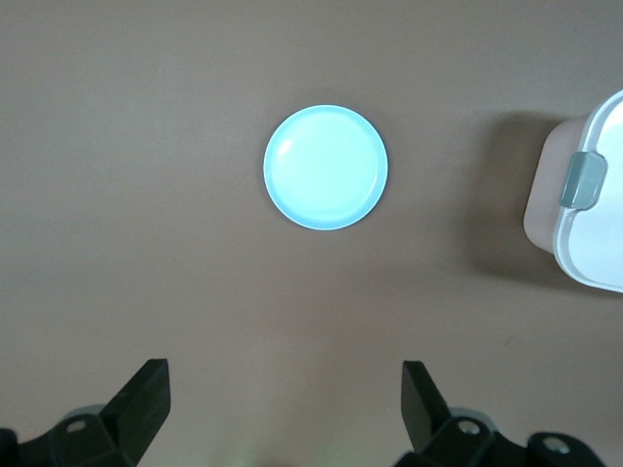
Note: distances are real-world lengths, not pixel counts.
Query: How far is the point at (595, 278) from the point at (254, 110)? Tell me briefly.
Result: About 51.0 centimeters apart.
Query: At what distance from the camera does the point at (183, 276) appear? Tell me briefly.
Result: Somewhere near 64.8 centimeters.
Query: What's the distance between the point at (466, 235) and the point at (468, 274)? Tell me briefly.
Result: Somewhere around 6.5 centimeters.
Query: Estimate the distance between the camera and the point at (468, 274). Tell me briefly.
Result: About 63.3 centimeters.
